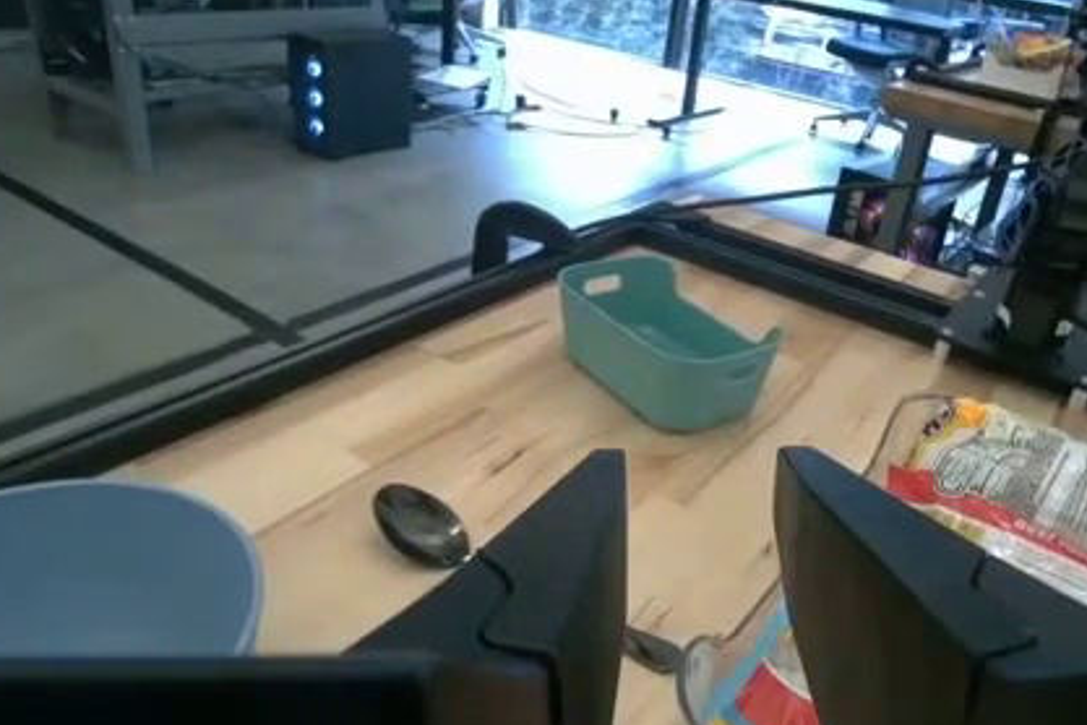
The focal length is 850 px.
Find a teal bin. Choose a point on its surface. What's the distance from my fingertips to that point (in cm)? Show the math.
Where the fingertips would meet: pixel (714, 489), depth ~ 11.0 cm
Teal bin: pixel (668, 358), depth ~ 51.0 cm
Ahead = object depth - fingertip depth = 51.0 - 11.0 = 40.0 cm
Right of the fingertips ~ 0.9 cm
Down from the fingertips ~ -0.9 cm
Straight-line distance = sqrt(ahead**2 + right**2 + down**2) = sqrt(40.0**2 + 0.9**2 + (-0.9)**2) = 40.0 cm
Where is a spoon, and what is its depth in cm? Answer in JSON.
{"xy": [418, 525], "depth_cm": 41.1}
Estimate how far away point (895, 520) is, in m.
0.083
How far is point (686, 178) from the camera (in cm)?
395.0
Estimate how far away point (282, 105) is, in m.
4.361
